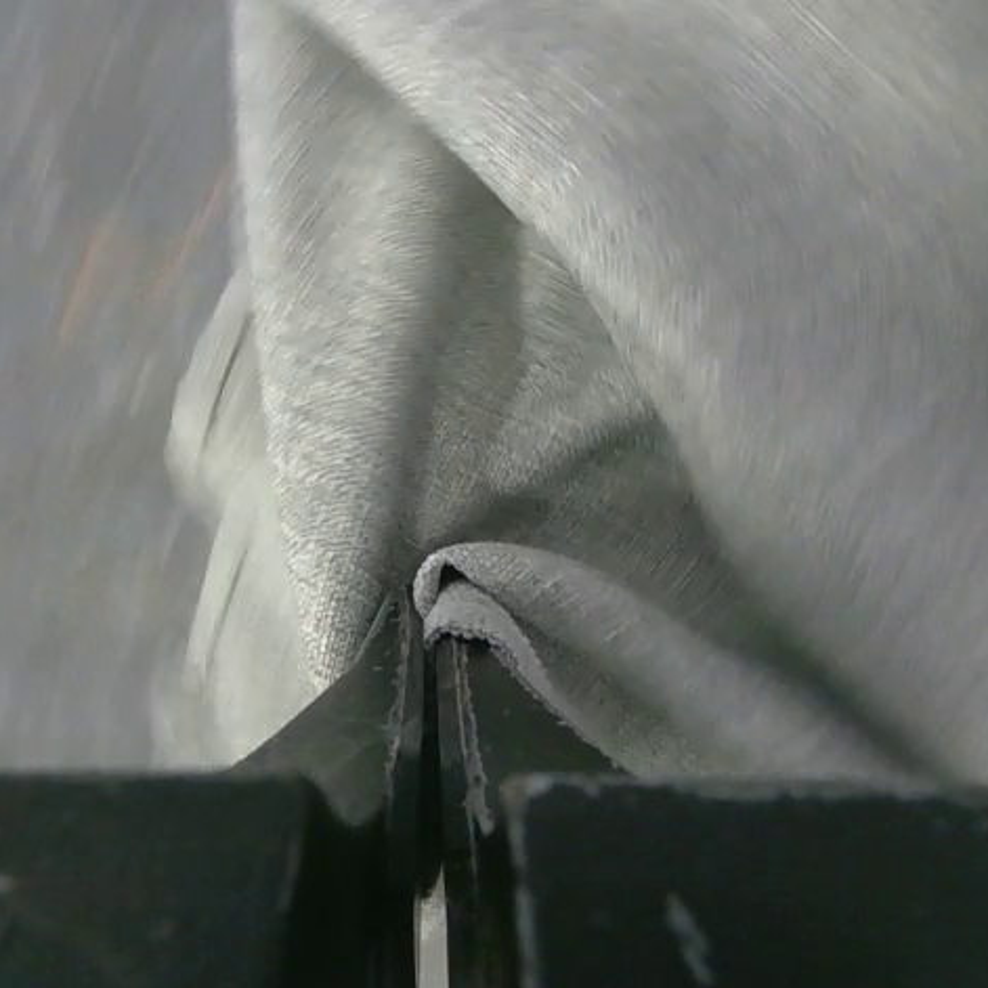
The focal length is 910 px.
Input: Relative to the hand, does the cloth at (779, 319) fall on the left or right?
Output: right
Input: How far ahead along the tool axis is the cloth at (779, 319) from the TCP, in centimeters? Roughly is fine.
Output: 3
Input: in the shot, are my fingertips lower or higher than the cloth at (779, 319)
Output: lower
